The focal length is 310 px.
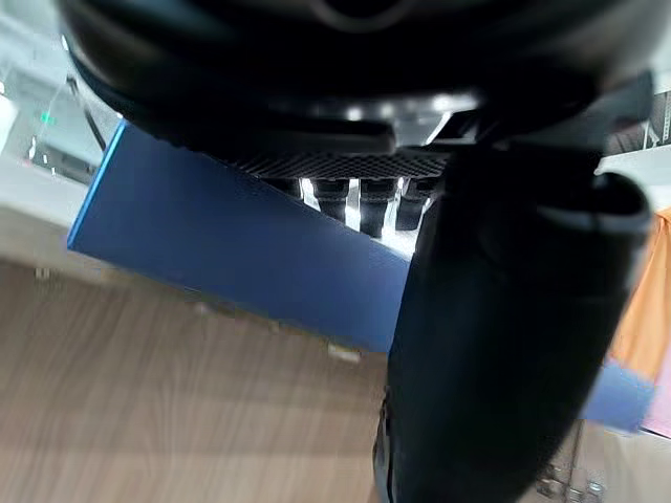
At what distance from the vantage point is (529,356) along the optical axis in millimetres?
48

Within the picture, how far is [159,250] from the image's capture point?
0.253 ft

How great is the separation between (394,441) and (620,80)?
74mm

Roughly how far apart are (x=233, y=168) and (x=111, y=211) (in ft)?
0.10

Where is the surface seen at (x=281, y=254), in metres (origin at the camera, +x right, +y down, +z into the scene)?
(-0.019, -0.004, 0.089)

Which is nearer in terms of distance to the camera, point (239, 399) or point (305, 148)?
point (305, 148)

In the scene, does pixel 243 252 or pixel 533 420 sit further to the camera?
pixel 243 252

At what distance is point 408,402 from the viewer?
6.3 cm

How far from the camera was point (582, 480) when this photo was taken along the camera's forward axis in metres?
0.53

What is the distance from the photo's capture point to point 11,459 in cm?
34.7

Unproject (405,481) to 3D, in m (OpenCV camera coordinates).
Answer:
(0.012, 0.047, 0.068)

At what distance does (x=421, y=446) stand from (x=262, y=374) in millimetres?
514

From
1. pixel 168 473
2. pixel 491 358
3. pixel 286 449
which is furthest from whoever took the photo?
pixel 286 449

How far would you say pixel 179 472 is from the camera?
0.45m

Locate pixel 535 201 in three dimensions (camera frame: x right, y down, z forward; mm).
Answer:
(27, -9, 45)

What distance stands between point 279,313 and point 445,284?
54 mm

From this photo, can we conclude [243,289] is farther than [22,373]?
No

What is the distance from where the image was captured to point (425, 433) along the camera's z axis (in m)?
0.06

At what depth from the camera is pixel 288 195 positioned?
0.09 metres

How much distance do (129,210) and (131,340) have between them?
0.45 m

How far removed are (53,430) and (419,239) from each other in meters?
0.53

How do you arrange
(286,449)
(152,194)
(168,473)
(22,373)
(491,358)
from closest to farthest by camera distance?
(491,358), (152,194), (22,373), (168,473), (286,449)

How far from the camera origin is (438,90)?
0.04 m
